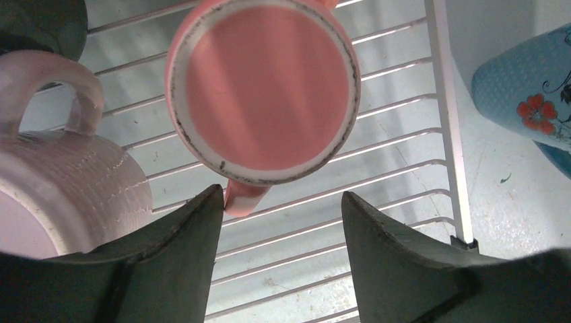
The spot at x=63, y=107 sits 22 cm from the camera.
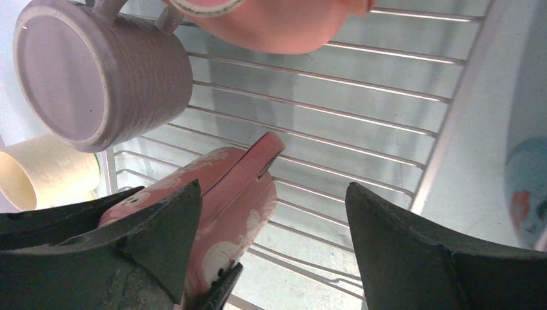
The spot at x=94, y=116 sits 19 cm from the camera.
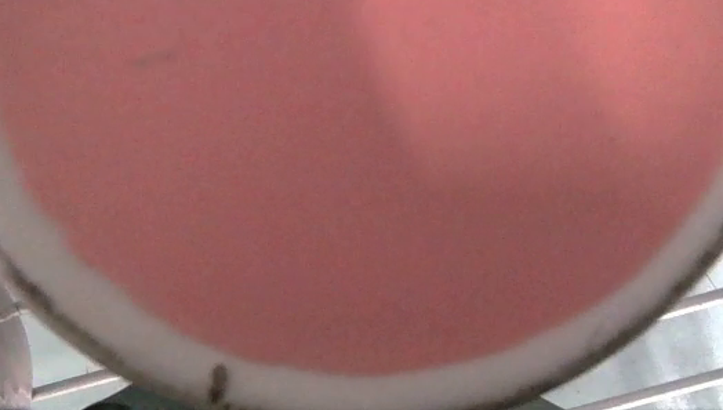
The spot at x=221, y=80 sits 6 cm from the camera.
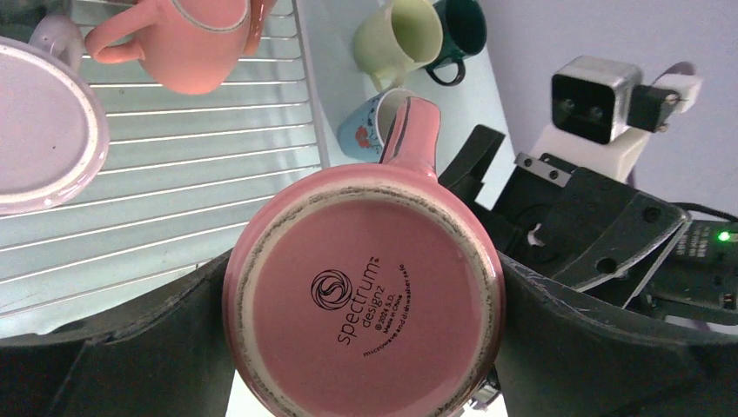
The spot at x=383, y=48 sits 46 cm from the camera.
